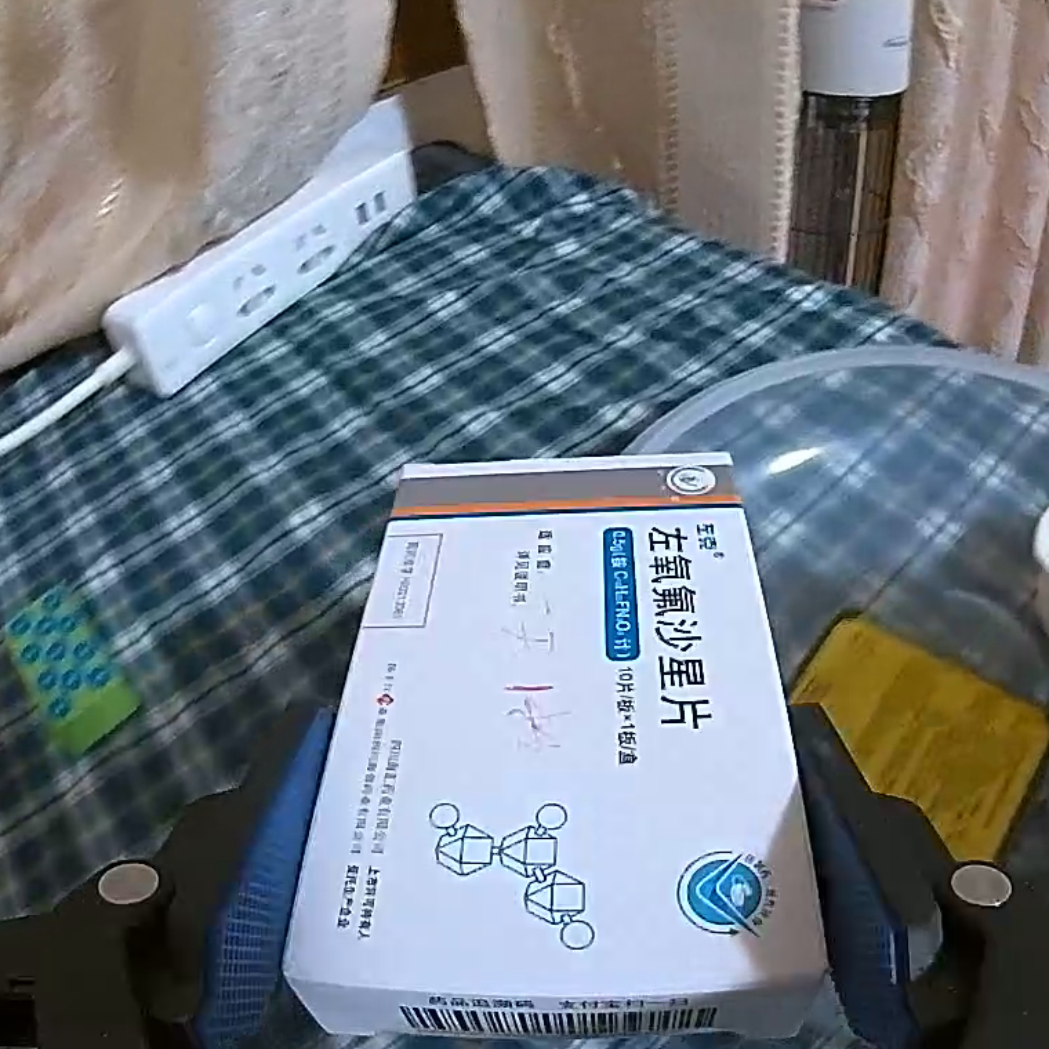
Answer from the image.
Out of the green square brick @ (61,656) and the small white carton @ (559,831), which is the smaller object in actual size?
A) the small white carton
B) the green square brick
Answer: B) the green square brick
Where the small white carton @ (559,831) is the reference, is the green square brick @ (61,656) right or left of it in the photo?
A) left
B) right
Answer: A) left
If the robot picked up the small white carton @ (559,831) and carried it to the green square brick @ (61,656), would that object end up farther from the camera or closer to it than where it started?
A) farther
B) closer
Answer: A) farther
